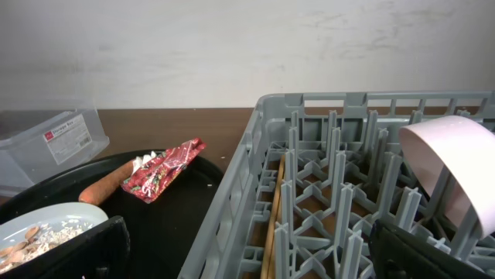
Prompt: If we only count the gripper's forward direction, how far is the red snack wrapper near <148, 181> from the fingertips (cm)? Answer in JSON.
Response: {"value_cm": 23.7}

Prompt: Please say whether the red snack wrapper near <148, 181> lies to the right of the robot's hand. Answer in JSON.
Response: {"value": false}

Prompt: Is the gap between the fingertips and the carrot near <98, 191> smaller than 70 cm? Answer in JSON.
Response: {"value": true}

